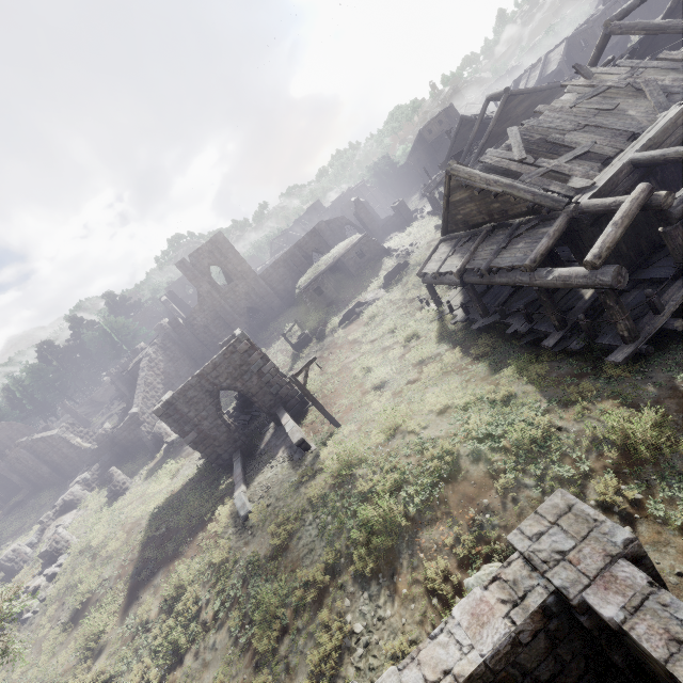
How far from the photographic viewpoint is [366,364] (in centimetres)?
1994

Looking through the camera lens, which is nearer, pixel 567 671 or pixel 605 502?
pixel 567 671

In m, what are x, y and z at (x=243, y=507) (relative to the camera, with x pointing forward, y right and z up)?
(13.23, -3.78, -6.43)

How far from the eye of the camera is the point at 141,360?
33.0m

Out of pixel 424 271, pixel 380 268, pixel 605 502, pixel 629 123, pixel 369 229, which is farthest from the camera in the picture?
pixel 369 229

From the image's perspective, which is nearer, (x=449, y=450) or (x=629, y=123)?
(x=449, y=450)

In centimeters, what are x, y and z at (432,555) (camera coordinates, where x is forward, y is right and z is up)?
(844, 225, -529)

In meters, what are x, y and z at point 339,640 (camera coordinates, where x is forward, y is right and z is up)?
(8.01, -0.04, -7.02)

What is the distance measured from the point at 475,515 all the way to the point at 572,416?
11.9 feet

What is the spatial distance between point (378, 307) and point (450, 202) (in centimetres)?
1085

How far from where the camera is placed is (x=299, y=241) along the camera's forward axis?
39.4m

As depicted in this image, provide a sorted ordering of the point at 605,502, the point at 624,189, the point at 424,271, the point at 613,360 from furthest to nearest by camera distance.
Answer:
the point at 424,271, the point at 624,189, the point at 613,360, the point at 605,502

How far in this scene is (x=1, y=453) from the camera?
4031 centimetres

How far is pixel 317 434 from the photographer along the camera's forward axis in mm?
16500

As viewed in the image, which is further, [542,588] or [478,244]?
[478,244]

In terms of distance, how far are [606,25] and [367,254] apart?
2097 cm

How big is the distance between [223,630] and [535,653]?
9.18m

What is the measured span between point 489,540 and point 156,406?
16396 mm

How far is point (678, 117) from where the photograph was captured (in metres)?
10.9

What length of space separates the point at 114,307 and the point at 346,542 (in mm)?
87341

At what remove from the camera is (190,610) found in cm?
1136

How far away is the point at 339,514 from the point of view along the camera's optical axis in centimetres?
1055

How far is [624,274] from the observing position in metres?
8.79
